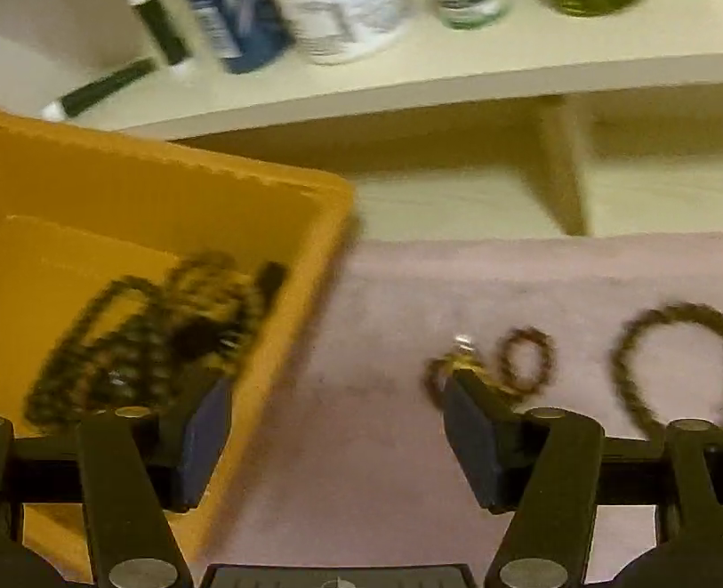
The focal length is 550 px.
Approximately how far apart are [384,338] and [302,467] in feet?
0.23

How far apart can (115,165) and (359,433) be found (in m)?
0.19

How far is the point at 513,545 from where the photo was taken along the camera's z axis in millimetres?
68

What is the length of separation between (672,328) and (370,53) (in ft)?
0.58

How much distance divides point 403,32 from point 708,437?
0.22 metres

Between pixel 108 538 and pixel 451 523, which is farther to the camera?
pixel 451 523

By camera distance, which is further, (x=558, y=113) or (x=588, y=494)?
(x=558, y=113)

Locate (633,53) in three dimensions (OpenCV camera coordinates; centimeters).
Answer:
(10.4, -8.6, 19.6)

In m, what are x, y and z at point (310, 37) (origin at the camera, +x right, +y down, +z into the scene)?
(-0.022, -0.115, 0.252)

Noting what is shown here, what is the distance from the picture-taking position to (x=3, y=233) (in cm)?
35.4

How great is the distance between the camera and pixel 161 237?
1.074 feet

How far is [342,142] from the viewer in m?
0.37

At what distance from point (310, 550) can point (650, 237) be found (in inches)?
7.65

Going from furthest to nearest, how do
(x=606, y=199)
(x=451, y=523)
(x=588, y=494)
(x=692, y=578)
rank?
(x=606, y=199) > (x=451, y=523) > (x=588, y=494) > (x=692, y=578)

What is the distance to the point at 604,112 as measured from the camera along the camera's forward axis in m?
0.29

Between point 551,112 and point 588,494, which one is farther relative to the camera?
point 551,112

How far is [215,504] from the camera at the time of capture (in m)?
0.20

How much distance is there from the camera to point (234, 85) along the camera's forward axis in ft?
0.93

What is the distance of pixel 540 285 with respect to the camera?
257 mm

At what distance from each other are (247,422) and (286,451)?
4.7 cm

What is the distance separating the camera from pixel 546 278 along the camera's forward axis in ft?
0.85

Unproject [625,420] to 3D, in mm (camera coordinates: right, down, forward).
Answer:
(98, 50, 206)

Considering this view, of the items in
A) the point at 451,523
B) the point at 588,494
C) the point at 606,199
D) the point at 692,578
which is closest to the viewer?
the point at 692,578
